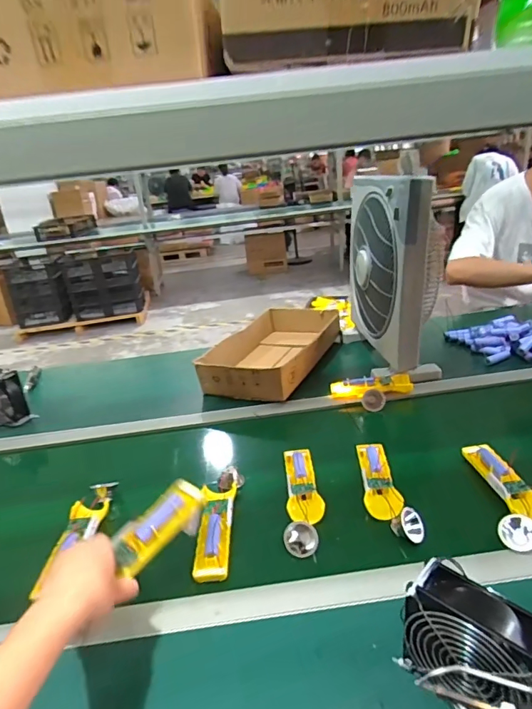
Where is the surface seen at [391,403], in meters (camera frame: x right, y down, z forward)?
(0.272, 0.106, 0.993)

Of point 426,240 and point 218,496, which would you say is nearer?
point 218,496

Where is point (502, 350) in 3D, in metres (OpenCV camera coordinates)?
(0.533, -0.009, 1.036)

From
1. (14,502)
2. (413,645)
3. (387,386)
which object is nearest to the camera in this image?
(413,645)

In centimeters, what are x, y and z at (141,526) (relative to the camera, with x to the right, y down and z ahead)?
(-14.7, 20.2, 54.2)

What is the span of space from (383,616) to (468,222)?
1.21 m

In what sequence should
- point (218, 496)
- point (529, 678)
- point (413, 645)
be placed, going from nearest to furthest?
point (529, 678), point (413, 645), point (218, 496)

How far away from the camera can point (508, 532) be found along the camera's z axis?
575 mm

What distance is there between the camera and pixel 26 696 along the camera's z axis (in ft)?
1.06

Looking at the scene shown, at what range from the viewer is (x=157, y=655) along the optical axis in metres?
0.50

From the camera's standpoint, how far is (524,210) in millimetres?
1356

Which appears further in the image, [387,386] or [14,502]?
[387,386]

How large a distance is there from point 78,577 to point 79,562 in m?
0.02

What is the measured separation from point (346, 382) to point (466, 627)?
60.0cm

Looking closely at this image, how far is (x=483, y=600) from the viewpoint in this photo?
397 mm

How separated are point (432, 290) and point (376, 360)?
0.31 metres

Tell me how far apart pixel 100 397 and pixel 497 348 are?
1.02 m

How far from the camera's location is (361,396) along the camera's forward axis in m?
0.94

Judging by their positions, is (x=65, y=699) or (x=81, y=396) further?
(x=81, y=396)

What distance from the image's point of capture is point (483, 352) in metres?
1.04

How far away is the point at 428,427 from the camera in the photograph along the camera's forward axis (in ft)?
3.22

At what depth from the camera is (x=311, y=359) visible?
3.489 feet

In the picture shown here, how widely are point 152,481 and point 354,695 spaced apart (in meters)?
0.52
